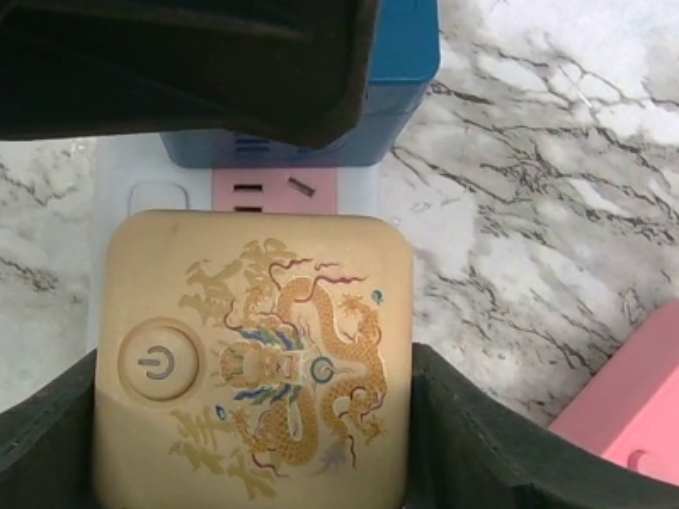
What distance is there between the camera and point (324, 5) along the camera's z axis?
92 mm

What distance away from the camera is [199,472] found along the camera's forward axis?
110mm

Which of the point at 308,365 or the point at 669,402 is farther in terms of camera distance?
the point at 669,402

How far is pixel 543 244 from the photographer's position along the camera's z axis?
21.7 centimetres

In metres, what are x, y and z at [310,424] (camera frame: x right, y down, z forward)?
(-0.005, 0.029, 0.112)

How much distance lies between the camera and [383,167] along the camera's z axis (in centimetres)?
21.7

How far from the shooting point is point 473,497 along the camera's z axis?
0.093 m

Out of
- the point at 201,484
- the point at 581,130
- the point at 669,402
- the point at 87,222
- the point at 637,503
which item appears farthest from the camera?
the point at 581,130

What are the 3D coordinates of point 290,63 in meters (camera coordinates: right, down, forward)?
(-0.008, -0.029, 0.103)

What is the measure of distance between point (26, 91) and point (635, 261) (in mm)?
193

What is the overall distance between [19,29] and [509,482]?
81mm

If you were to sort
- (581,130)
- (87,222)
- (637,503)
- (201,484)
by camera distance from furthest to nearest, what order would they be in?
(581,130)
(87,222)
(201,484)
(637,503)

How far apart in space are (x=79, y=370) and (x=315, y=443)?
0.159 feet

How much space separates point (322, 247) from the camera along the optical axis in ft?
0.386

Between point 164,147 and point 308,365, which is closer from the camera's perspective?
point 308,365

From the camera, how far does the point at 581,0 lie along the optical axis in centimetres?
23.4

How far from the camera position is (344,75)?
0.109m

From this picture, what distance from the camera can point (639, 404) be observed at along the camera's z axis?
0.174 meters

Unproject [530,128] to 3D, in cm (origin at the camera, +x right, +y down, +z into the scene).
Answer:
(6.2, -4.1, 22.4)

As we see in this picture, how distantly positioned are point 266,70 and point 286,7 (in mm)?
14

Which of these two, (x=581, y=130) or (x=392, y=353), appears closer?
(x=392, y=353)

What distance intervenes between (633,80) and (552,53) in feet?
0.094

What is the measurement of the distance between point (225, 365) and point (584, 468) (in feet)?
0.193
